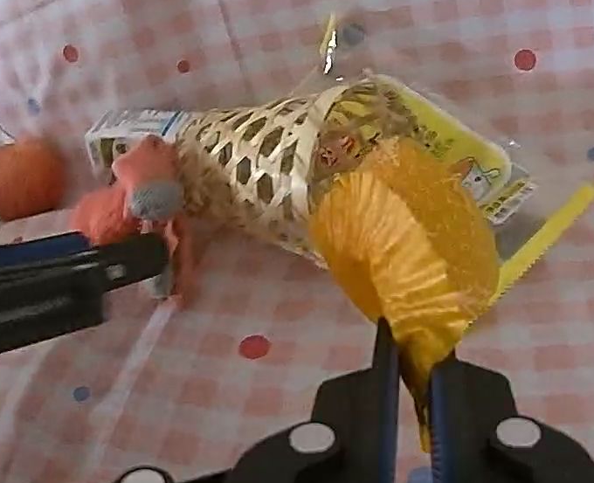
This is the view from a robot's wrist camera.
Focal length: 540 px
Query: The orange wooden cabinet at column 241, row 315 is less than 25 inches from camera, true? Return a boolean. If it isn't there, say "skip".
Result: skip
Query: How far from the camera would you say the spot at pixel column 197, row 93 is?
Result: 15.4 inches
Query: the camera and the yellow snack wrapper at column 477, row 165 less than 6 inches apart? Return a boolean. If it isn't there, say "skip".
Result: false
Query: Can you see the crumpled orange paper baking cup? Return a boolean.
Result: true
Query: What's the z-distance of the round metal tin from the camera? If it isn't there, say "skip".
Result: skip
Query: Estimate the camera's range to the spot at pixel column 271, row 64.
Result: 14.5 inches
